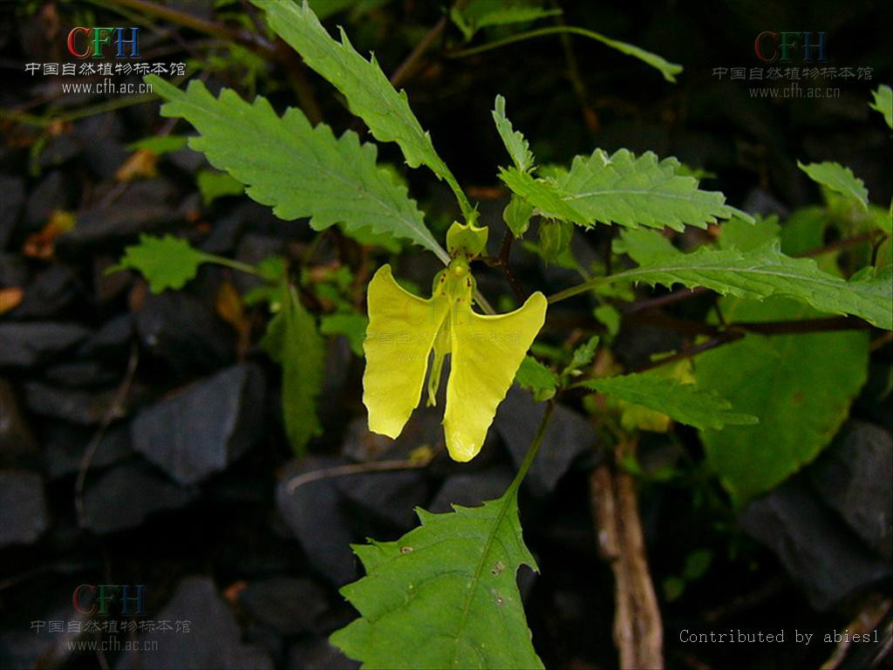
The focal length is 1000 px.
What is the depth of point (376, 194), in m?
0.171
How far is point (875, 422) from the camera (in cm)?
23.4
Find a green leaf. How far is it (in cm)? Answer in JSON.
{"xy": [298, 163], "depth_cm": 16.7}
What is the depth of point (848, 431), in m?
0.230
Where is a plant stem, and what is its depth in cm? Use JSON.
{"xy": [533, 447], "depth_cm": 17.5}
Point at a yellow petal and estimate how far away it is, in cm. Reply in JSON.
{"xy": [397, 351], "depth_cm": 15.0}
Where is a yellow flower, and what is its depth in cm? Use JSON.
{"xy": [443, 336], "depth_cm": 15.7}
